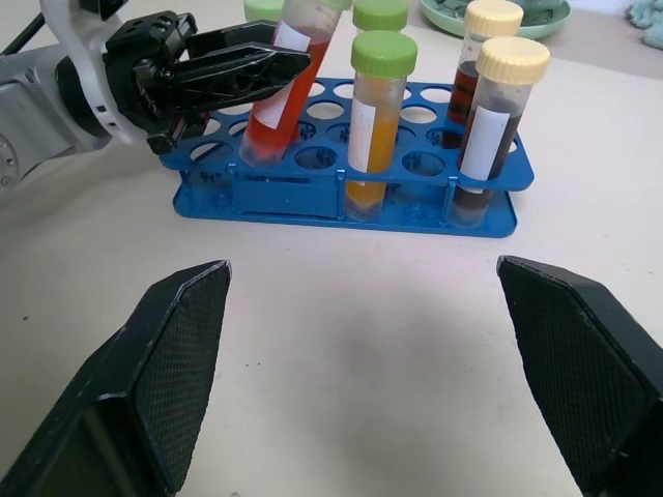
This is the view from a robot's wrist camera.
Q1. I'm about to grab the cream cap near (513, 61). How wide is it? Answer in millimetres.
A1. 34 millimetres

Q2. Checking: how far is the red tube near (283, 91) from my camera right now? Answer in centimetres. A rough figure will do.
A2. 22 centimetres

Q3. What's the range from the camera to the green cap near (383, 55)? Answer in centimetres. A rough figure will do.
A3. 20 centimetres

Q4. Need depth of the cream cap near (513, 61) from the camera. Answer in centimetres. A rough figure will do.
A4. 20 centimetres

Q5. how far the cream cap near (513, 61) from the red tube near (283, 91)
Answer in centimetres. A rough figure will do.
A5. 12 centimetres

